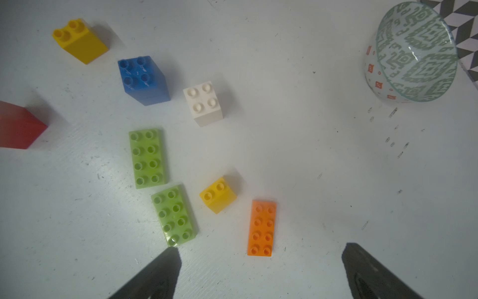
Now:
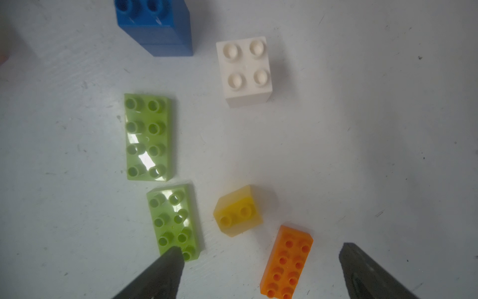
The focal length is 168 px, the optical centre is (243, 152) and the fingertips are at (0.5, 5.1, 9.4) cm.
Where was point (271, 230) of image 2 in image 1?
[246, 205]
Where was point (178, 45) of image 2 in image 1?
[160, 96]
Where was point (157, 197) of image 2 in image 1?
[159, 196]
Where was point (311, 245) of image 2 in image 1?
[275, 208]
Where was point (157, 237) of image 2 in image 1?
[162, 225]
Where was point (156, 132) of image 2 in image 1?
[153, 151]
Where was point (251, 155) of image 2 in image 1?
[220, 154]
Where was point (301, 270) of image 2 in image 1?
[273, 229]
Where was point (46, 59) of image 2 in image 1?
[73, 122]
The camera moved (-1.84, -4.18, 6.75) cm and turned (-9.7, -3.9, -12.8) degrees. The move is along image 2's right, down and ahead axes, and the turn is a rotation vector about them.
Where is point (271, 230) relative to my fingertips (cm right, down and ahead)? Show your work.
In image 1: (246, 205)
Lens distortion: small
With the camera's turn undone = (246, 205) rotated by (9.7, 3.9, 12.8) degrees = (249, 176)
Shift in y = 176 - 230 = -54 px
Pixels from centre = 176 - 152 = 24 px
Depth = (focal length × move down - pixels from centre × move ahead) / shift = (168 × (-4.18) - 24 × 6.75) / (-54) = (-702.24 - 162) / (-54) = -864.24 / (-54) = 16.0 cm
Right of the camera ≈ 2.7 cm
Down from the camera ≈ 6.9 cm
From the fingertips = (right, down, depth) - fingertips = (2.7, 6.9, 16.0) - (0.5, 5.1, 9.4) = (2.2, 1.8, 6.6) cm
Would the fingertips close on that exact spot? no
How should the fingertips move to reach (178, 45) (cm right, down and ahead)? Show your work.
In image 1: (160, 96)
Lens distortion: small
With the camera's turn undone = (160, 96) rotated by (9.7, 3.9, 12.8) degrees = (186, 47)
Shift in x = 186 - 178 = 8 px, too small to triangulate
Estimated depth ≈ 11.9 cm
Right of the camera ≈ -4.6 cm
Down from the camera ≈ -7.1 cm
From the fingertips = (right, down, depth) - fingertips = (-4.6, -7.1, 11.9) - (0.5, 5.1, 9.4) = (-5.1, -12.2, 2.5) cm
Would the fingertips close on that exact spot? no
